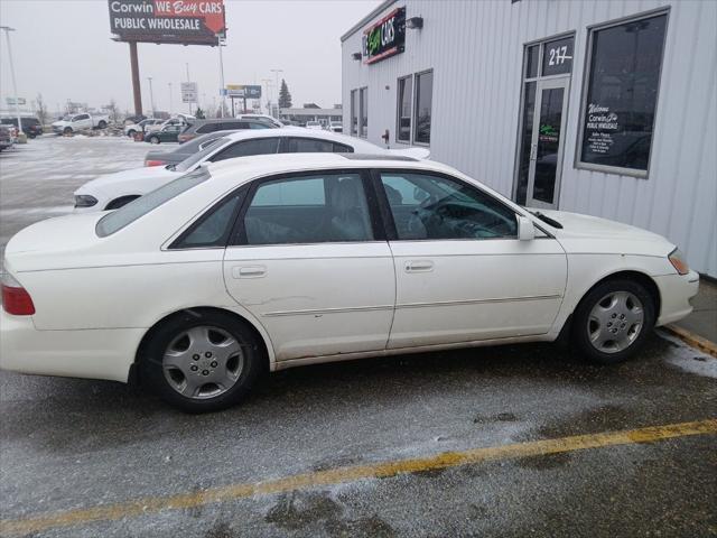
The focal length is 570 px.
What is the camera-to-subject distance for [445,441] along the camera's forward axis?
318 centimetres

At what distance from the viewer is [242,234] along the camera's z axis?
11.1 ft

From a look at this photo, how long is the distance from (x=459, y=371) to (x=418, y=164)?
1.48 meters

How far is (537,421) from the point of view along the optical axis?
338cm

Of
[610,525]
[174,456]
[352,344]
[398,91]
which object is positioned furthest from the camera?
[398,91]

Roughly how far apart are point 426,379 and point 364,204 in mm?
1283

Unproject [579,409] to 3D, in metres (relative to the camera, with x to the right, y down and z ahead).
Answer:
(1.36, 0.86, 3.52)

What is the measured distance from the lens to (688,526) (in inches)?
98.7

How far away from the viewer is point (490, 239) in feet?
12.3

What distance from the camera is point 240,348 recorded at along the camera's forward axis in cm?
341

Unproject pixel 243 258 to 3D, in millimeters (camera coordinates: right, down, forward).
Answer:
(-660, -61, 3295)

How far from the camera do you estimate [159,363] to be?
3.29 meters

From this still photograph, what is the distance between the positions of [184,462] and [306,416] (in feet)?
2.52

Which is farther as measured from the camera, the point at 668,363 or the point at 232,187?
the point at 668,363

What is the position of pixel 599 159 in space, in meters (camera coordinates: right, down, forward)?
(3.12, -1.41, 7.41)

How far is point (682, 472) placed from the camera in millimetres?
2887

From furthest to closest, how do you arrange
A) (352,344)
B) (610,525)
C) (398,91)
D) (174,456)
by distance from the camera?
(398,91) → (352,344) → (174,456) → (610,525)

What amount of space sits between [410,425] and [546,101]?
6645 mm

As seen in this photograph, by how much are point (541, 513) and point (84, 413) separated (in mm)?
2696

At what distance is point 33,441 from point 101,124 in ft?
206

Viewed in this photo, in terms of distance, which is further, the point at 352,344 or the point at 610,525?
the point at 352,344

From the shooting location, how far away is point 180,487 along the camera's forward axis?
2803mm

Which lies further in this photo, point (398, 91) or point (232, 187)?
point (398, 91)
